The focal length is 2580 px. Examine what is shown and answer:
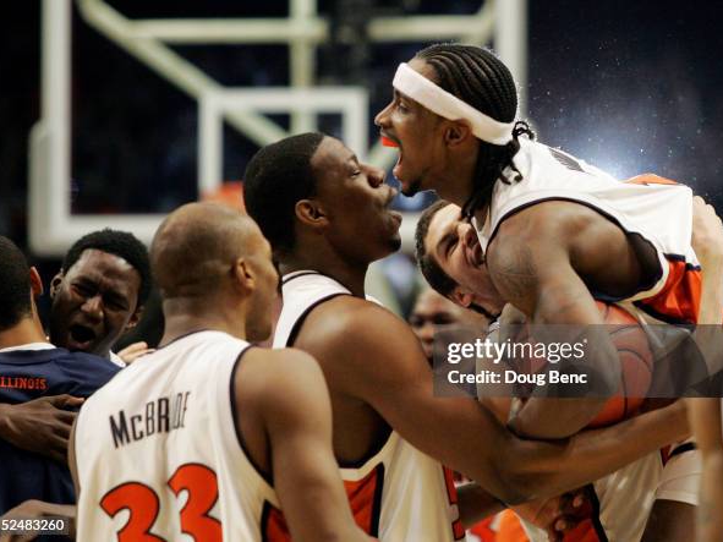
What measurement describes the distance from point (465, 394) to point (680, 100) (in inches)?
109

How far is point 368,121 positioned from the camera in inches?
559

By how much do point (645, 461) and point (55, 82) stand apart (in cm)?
923

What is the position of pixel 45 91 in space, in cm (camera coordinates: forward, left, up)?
(1532, 187, 107)

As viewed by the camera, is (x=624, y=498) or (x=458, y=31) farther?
(x=458, y=31)

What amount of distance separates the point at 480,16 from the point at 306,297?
814 centimetres

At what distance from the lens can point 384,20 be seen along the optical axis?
14.5 metres

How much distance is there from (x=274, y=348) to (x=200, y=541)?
51 cm

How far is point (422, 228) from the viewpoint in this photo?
7652mm

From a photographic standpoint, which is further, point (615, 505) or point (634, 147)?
point (634, 147)

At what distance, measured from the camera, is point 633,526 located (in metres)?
6.59

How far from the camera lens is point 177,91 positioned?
15.5m

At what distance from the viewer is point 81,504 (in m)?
5.53

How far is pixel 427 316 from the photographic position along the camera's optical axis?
38.3 ft

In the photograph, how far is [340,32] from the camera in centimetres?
1457

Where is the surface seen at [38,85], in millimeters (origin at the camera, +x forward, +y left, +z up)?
(16628, 2081, 1198)

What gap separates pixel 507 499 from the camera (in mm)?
6015

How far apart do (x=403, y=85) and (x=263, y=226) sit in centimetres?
56

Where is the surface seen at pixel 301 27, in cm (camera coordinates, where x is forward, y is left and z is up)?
(1490, 35, 141)

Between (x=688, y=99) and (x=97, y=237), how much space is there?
203 cm

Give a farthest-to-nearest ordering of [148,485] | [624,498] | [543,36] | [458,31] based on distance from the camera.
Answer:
1. [458,31]
2. [543,36]
3. [624,498]
4. [148,485]

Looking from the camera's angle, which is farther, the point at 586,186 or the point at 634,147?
the point at 634,147

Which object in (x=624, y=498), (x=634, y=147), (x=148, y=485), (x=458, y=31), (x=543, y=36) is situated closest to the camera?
(x=148, y=485)
